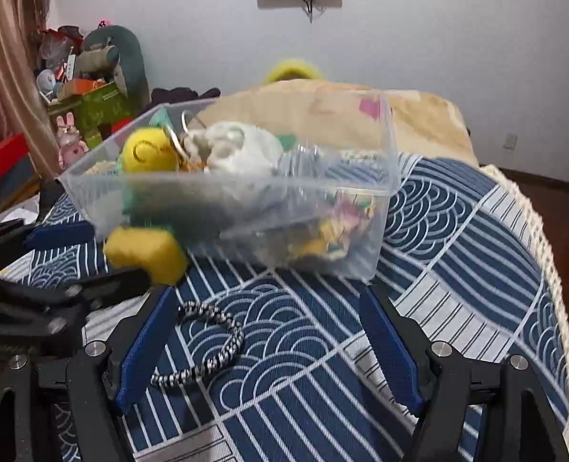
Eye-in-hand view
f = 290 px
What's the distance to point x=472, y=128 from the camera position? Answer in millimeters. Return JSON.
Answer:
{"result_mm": 1314}
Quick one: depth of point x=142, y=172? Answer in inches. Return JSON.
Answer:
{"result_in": 7.0}
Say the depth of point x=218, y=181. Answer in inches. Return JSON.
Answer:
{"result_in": 6.0}
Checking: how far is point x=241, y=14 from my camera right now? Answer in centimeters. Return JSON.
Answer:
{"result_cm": 117.9}
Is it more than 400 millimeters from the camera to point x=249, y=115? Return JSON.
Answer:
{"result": false}
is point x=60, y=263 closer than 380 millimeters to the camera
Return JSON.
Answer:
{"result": true}
